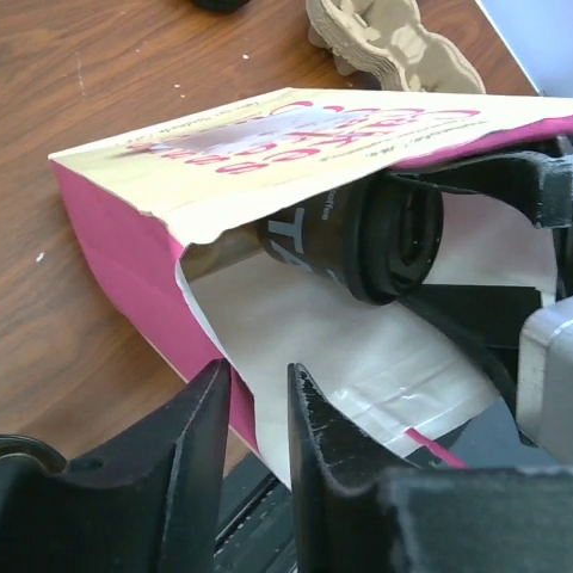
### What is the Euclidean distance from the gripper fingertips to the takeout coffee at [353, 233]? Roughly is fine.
12 centimetres

